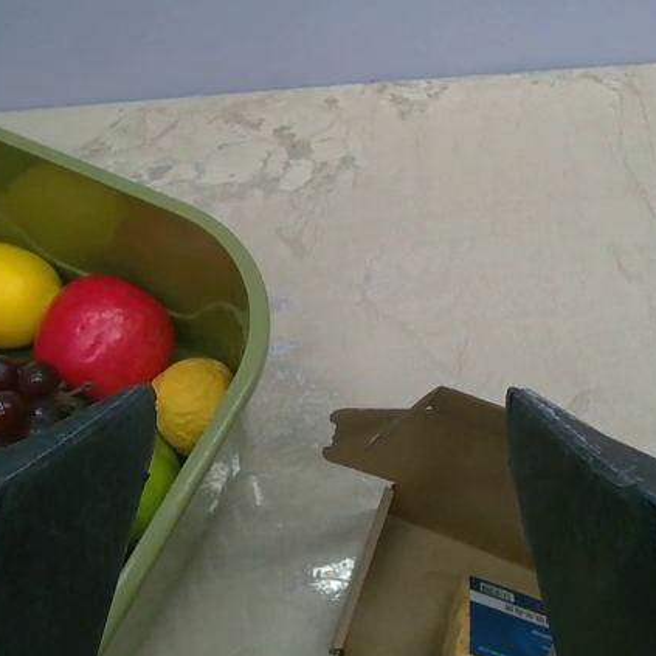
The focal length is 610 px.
From the camera's perspective, does the hand sit right or left of the blue label?
1: right
2: left
2
I need the box at <447, 524> at the red apple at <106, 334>. Do I move it left or right in the picture?
1: right
2: left
2
Does the red apple need to move down or up in the image so that it reaches the box at <447, 524>?
1: up
2: down
2
Which is it in the photo: is the blue label up or down from the red apple?
1: down
2: up
1
Moving 5 centimeters along the pointing direction, do the gripper's fingertips overshoot the box at <447, 524>?
1: Yes
2: No
2
